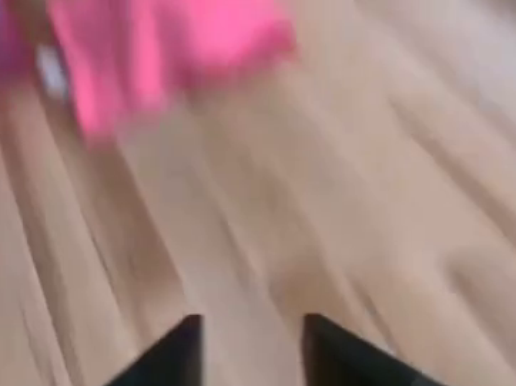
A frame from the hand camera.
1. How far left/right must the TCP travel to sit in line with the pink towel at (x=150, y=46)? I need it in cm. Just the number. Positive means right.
-6
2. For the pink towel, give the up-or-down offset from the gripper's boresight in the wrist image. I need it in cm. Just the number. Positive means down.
-8
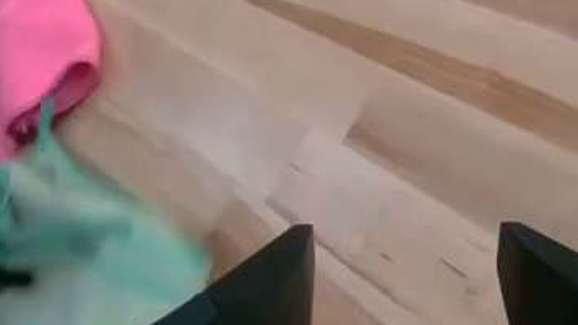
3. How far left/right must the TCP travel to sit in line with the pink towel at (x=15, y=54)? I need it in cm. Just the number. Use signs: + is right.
-26
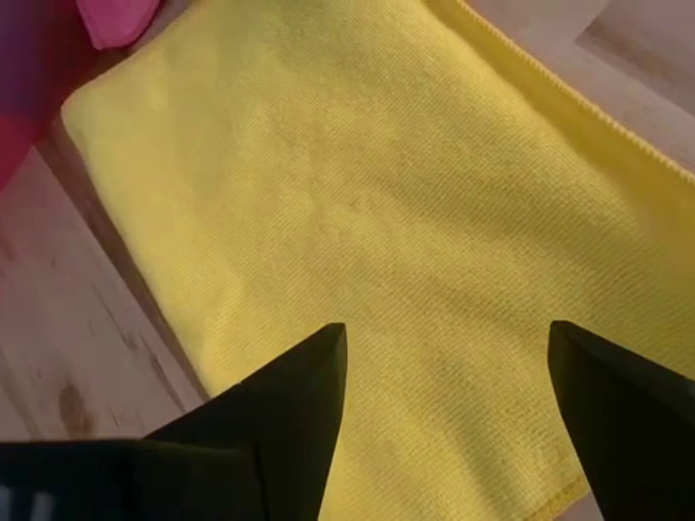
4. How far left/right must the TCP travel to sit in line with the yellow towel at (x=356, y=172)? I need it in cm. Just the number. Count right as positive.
-3
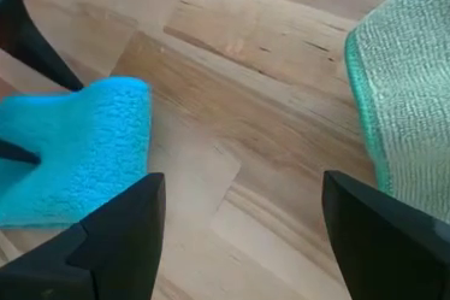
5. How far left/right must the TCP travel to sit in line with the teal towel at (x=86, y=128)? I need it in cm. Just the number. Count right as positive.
-8
